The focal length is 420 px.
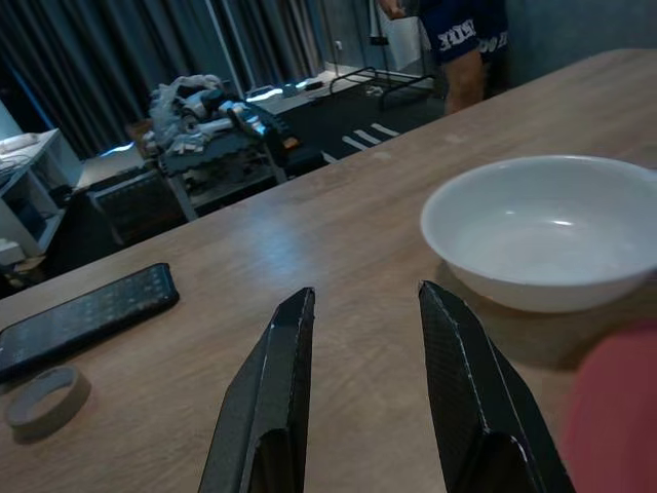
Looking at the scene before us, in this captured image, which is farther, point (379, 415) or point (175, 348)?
point (175, 348)

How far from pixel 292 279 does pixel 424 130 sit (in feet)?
1.120

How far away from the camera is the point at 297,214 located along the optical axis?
48.8cm

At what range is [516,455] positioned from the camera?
6.4cm

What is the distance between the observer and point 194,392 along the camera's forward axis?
296 millimetres

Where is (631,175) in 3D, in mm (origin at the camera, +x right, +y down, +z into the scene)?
(199, -48, 293)

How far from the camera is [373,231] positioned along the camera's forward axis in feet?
1.361

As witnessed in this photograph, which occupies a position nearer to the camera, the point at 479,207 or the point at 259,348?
the point at 259,348

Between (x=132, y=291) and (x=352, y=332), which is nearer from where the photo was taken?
(x=352, y=332)

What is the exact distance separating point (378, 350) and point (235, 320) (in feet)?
0.424

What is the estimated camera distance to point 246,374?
0.077 meters

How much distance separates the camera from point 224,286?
0.399 m

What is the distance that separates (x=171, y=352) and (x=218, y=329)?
39 millimetres

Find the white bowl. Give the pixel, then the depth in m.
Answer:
[543,230], 0.330 m

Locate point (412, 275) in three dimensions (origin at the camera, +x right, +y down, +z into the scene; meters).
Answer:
(0.060, 0.023, 0.342)

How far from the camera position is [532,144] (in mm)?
486

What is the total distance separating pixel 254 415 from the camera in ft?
0.224

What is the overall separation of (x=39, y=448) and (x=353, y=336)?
223mm
